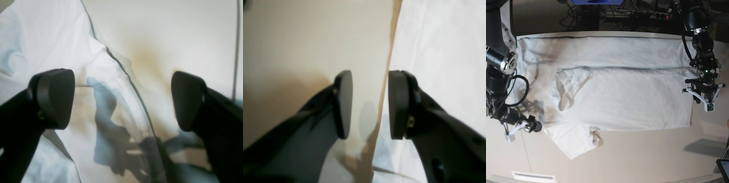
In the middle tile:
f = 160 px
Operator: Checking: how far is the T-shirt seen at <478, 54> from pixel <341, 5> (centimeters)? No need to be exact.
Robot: about 19 centimeters
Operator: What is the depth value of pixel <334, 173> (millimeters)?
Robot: about 204 millimeters
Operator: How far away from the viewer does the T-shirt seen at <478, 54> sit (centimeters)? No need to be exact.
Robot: about 16 centimeters
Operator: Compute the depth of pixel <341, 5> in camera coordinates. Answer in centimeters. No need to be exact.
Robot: about 23 centimeters
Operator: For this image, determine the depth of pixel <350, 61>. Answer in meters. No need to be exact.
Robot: about 0.22 meters
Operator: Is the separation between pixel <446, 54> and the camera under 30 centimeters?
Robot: yes
